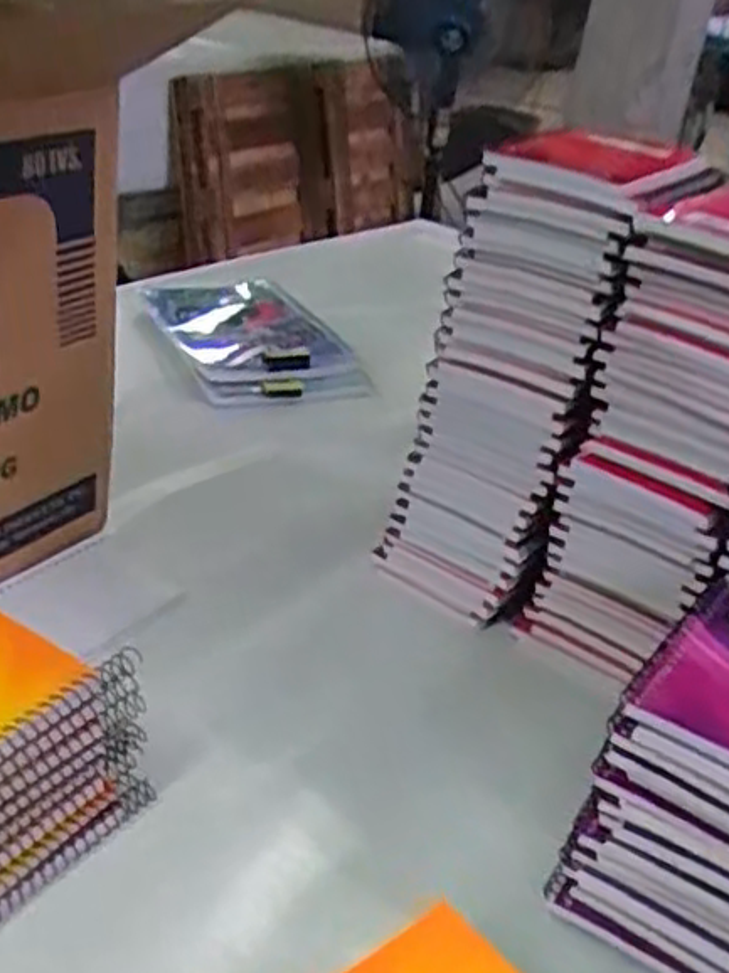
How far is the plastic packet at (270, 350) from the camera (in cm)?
101.7
